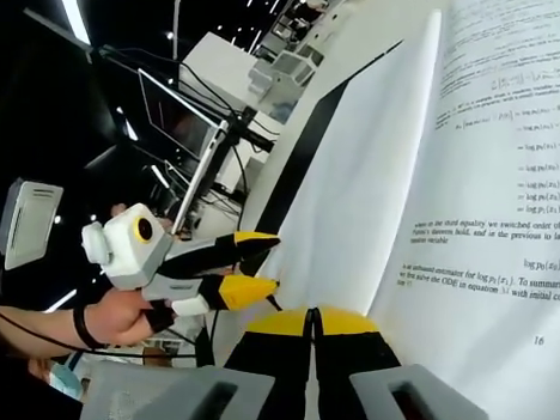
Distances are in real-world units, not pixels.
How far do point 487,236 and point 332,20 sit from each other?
274.5 cm

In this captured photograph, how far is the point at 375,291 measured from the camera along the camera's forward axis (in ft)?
0.363

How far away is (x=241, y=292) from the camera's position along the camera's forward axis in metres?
0.200

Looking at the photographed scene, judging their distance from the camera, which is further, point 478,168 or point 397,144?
point 397,144

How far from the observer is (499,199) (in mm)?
67

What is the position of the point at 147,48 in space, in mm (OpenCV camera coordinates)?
(-2146, -2444, 2946)

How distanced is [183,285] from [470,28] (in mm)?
316

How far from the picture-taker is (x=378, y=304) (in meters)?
0.104

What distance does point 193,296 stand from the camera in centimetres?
20.1

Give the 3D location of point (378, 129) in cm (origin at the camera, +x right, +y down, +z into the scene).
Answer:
(7.6, -6.3, 18.0)

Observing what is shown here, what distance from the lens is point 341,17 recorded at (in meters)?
1.884

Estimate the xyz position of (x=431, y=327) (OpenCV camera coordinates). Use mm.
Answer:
(54, 44, 74)

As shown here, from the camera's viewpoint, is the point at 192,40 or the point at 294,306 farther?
the point at 192,40

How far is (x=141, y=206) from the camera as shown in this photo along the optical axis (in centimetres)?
23.1

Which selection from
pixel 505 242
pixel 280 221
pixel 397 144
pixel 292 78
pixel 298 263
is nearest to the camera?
pixel 505 242

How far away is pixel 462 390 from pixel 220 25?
5821 millimetres

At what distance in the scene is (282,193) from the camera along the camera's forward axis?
0.346m

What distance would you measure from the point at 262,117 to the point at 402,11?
1.776m

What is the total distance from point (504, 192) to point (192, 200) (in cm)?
51.9

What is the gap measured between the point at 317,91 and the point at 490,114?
0.457 meters

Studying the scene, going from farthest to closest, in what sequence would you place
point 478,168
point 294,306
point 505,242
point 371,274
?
1. point 294,306
2. point 371,274
3. point 478,168
4. point 505,242

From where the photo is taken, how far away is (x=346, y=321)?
9.6 centimetres
